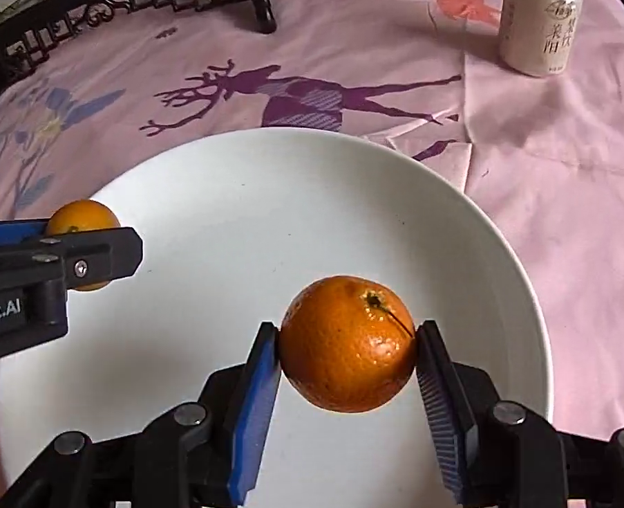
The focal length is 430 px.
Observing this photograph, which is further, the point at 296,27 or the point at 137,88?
the point at 296,27

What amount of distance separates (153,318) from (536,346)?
17.9cm

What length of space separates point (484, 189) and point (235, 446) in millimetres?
202

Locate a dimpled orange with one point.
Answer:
(347, 342)

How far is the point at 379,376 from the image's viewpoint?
0.104 meters

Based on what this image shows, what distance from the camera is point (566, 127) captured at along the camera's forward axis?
0.789ft

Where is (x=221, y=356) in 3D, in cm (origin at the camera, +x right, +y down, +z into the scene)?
(-4.3, 4.8, 19.2)

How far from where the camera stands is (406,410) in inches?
6.58

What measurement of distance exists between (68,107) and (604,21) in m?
0.572

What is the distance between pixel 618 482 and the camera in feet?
0.173

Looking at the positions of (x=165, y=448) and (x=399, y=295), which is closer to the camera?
(x=165, y=448)

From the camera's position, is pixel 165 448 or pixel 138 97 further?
pixel 138 97

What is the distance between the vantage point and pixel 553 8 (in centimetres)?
23.9

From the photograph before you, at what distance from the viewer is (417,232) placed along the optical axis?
20.0cm

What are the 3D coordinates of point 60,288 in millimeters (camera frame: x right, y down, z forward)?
(-58, 9, 86)

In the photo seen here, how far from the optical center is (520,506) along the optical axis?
0.050m

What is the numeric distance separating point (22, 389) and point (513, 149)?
306mm

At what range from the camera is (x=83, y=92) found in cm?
35.8
